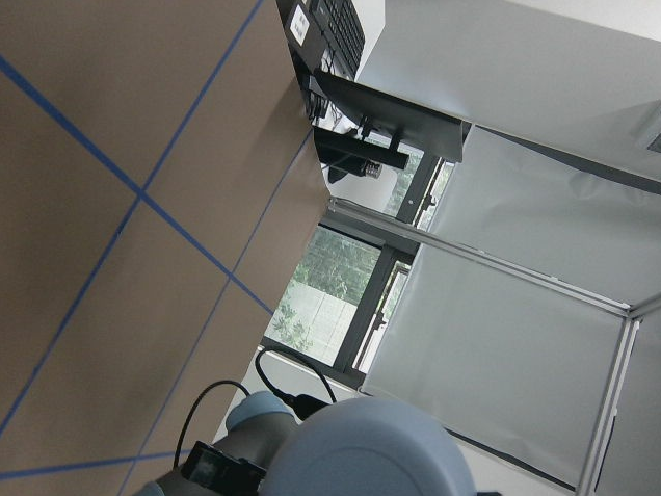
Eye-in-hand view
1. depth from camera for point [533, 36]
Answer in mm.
2241 millimeters
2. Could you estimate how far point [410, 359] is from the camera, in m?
2.66 meters
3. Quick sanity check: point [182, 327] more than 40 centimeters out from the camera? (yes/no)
yes
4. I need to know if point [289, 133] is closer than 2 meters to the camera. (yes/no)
yes
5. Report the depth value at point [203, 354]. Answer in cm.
106 centimeters
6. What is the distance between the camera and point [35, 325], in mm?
581 millimeters
